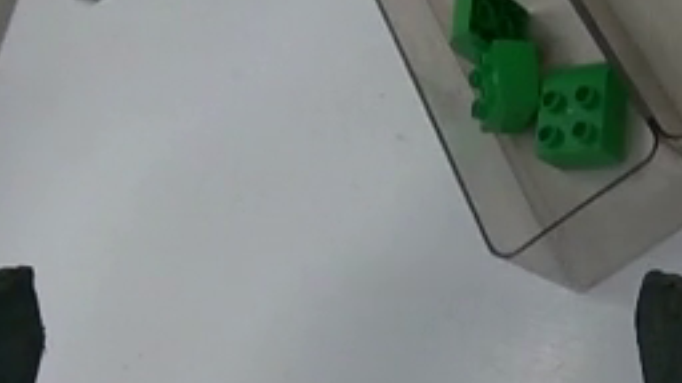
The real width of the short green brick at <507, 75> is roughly 0.029 m.
